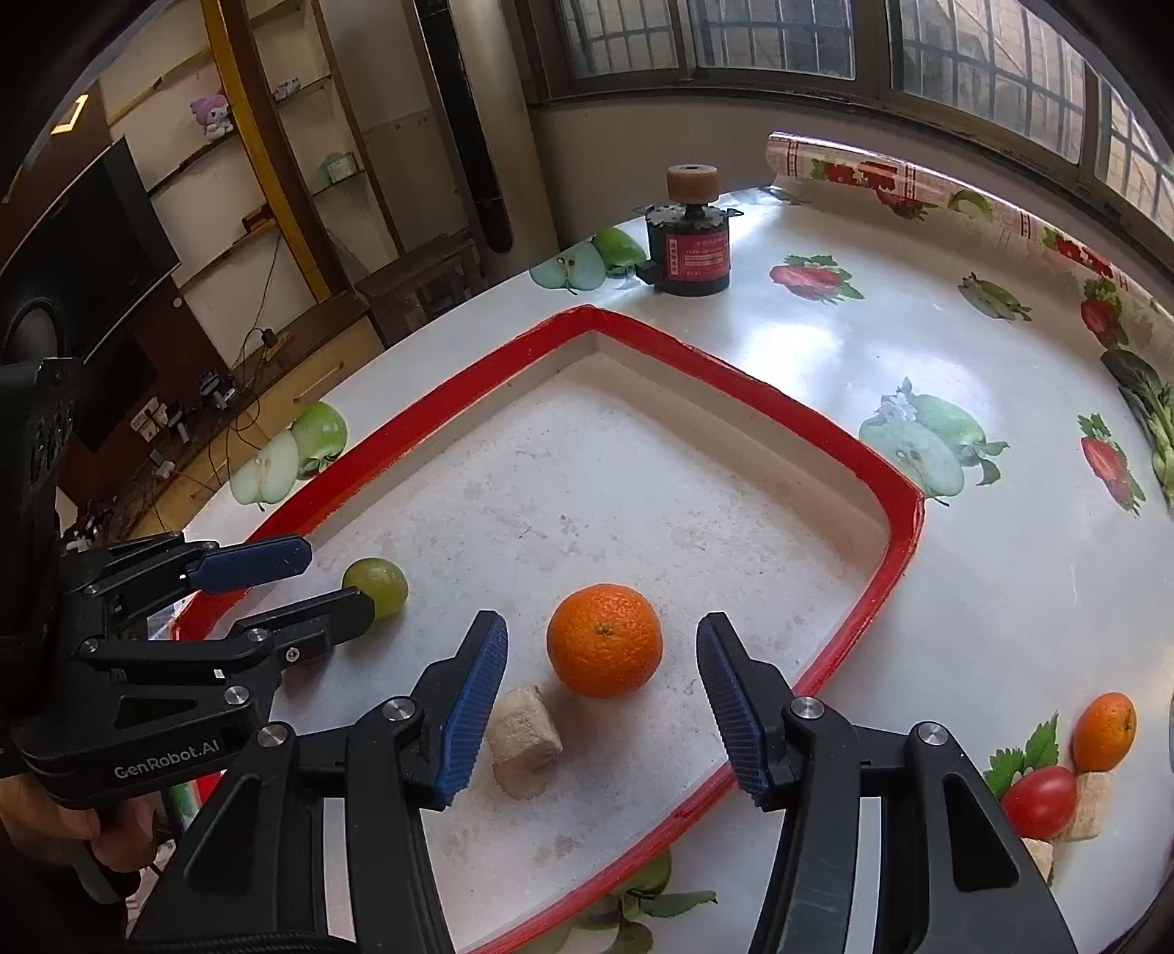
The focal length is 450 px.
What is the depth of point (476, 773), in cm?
13.3
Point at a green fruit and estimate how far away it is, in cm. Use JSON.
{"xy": [373, 574], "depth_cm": 16.4}
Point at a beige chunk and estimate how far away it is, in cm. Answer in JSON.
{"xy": [523, 737], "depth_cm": 12.0}
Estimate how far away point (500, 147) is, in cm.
130.9
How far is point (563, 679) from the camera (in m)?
0.134
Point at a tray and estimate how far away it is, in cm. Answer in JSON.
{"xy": [596, 448], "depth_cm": 21.0}
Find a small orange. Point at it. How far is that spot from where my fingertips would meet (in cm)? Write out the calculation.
Where the fingertips would meet: pixel (602, 630), depth ≈ 12.9 cm
Small orange: pixel (605, 643), depth ≈ 12.6 cm
Forward = object depth - fingertip depth = 12.6 - 12.9 = -0.3 cm
Right of the fingertips ≈ 0.1 cm
Down from the fingertips ≈ 0.3 cm
Straight-line distance = √(forward² + right² + down²) = √((-0.3)² + 0.1² + 0.3²) = 0.4 cm
